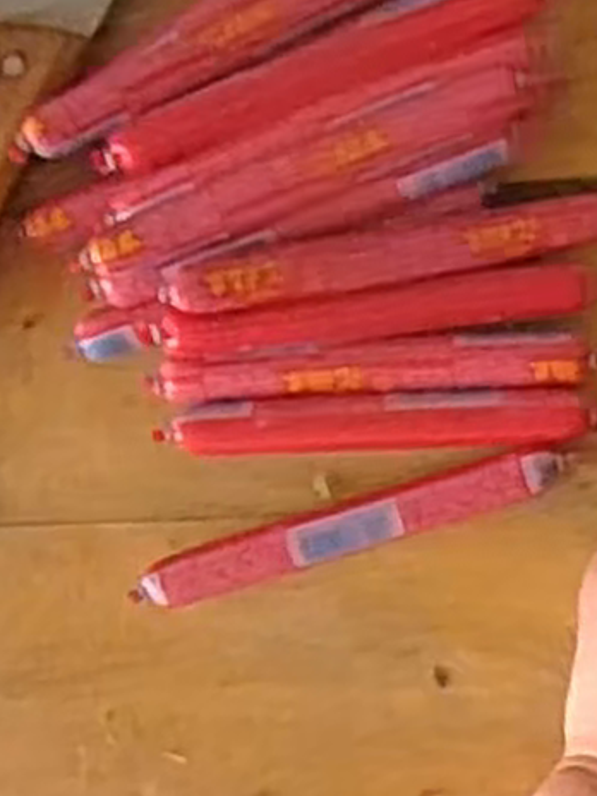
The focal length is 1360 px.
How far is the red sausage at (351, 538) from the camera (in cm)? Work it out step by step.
Opposite edges: (135, 594), (563, 463)
Real size ≈ 13.8 cm
Size in pixels = √((563 − 135)² + (594 − 463)²) = 448 px
Depth = focal length × real size ÷ size in pixels = 1360 × 13.8 ÷ 448 = 41.9 cm
